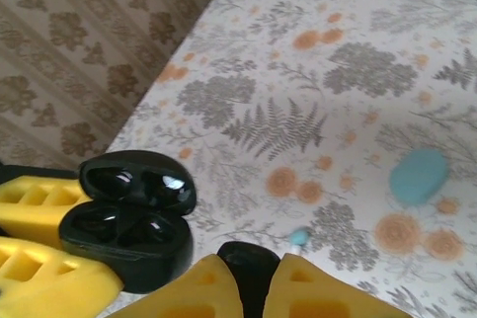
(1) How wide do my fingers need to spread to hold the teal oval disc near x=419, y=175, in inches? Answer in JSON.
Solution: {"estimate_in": 1.7}
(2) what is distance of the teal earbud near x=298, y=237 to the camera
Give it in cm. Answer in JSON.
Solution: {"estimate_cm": 41.2}
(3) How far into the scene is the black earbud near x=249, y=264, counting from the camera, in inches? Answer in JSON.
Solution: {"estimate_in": 3.4}
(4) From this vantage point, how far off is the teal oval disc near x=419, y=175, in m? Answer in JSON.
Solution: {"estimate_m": 0.371}
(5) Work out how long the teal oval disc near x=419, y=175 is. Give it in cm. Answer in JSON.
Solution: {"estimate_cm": 6.2}
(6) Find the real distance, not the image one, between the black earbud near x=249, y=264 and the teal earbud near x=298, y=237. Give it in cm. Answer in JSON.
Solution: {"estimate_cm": 34.0}
